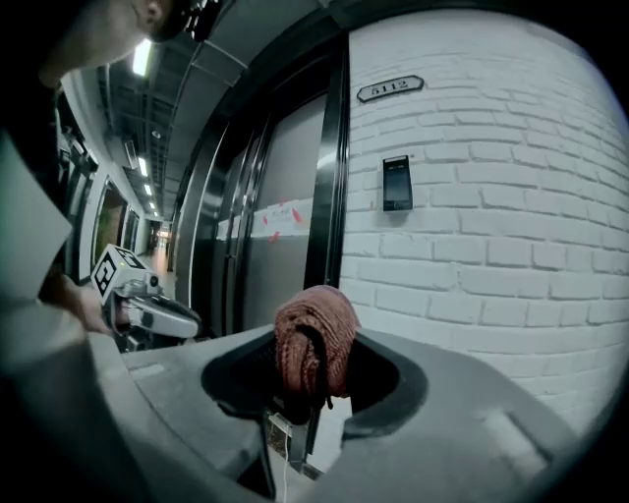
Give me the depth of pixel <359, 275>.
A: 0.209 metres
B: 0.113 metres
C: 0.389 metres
C
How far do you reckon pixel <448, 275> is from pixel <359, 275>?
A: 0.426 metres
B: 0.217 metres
B
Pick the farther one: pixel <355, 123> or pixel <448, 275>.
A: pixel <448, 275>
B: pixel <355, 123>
B
